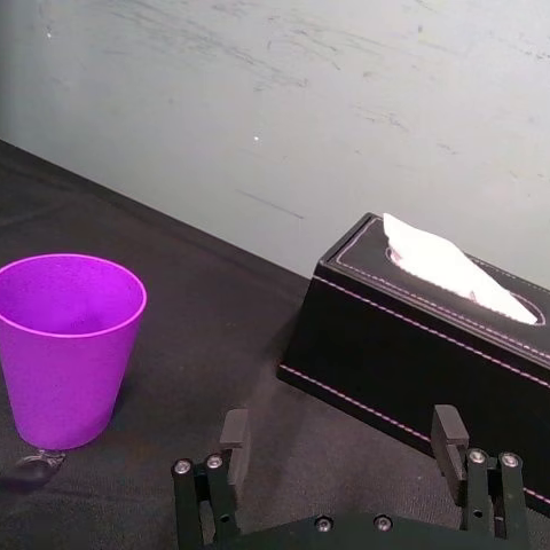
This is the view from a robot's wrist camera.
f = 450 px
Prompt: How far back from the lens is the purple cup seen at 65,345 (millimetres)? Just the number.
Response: 177

